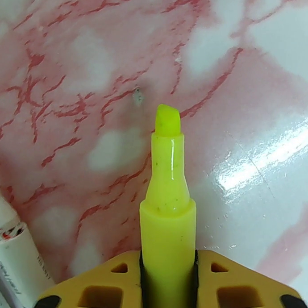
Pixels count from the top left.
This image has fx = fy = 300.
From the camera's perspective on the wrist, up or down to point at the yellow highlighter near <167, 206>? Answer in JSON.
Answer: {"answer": "up"}
